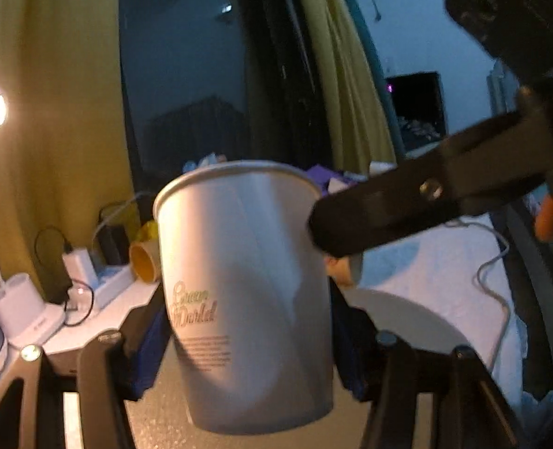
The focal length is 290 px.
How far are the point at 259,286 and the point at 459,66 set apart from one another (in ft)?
7.46

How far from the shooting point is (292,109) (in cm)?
114.8

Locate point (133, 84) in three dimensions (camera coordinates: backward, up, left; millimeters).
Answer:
(-619, 369, 369)

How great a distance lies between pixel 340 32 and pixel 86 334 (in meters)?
1.37

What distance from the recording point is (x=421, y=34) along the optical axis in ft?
5.10

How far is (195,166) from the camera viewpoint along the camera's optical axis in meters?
0.59

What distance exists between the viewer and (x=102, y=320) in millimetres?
325

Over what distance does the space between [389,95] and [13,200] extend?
1350 mm

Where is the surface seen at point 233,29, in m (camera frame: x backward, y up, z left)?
(-1.069, 0.882, 0.173)

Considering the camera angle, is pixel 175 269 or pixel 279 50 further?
pixel 279 50

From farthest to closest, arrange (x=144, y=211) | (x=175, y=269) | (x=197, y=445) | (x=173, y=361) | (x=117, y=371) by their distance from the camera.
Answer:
(x=144, y=211), (x=173, y=361), (x=197, y=445), (x=175, y=269), (x=117, y=371)

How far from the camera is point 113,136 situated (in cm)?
42.6

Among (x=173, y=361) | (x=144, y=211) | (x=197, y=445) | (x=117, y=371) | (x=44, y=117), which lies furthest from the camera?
(x=144, y=211)

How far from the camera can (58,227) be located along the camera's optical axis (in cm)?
37.3

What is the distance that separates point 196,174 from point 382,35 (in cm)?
227.4

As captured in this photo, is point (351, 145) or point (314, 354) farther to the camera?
point (351, 145)

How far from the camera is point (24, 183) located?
30.6cm

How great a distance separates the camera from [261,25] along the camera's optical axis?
3.454 ft

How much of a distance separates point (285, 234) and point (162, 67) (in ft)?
2.92

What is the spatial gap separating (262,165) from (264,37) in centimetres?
127.5

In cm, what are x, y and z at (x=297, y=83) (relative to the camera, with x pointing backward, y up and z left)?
(-113.2, 60.6, -10.4)

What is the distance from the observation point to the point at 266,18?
3.343ft

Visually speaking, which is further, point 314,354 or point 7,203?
point 7,203
